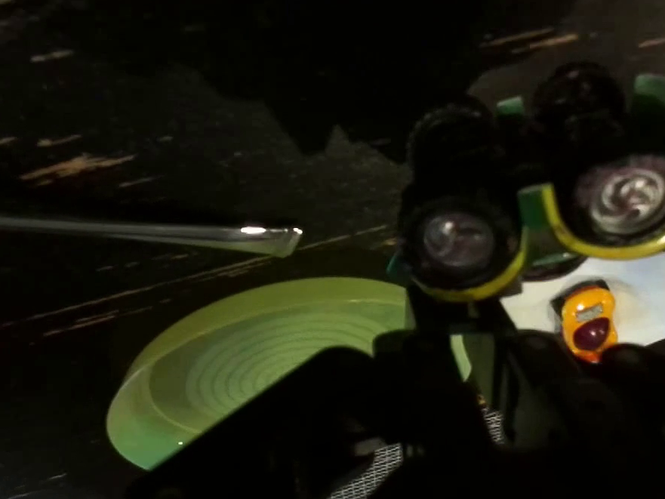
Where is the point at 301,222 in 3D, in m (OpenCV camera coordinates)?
(-0.012, -0.010, 0.215)

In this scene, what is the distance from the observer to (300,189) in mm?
203

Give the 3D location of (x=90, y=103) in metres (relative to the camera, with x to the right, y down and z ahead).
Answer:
(-0.068, -0.041, 0.160)

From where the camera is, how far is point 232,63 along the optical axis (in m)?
0.16

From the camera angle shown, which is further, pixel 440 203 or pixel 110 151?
pixel 110 151

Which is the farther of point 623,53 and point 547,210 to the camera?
point 623,53

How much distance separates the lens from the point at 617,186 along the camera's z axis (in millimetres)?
111

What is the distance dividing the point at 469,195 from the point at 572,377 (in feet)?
0.14

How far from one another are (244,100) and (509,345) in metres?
0.10

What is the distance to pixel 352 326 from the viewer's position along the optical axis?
0.878 feet

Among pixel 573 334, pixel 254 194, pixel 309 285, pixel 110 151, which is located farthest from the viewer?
pixel 573 334

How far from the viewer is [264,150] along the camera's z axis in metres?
0.19

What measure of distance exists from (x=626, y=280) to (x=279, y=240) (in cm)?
19.2

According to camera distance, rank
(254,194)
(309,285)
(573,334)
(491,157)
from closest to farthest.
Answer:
1. (491,157)
2. (254,194)
3. (309,285)
4. (573,334)

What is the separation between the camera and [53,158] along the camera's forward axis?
170 mm

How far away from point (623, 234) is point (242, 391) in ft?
0.70

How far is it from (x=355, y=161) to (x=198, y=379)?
0.14 m

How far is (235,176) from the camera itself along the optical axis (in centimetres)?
19.2

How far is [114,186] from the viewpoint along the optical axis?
18.3cm

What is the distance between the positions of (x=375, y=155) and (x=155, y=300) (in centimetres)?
10.9

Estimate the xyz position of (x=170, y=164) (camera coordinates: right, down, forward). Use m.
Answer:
(-0.052, -0.028, 0.182)

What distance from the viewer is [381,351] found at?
0.13m

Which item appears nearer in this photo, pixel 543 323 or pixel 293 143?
pixel 293 143
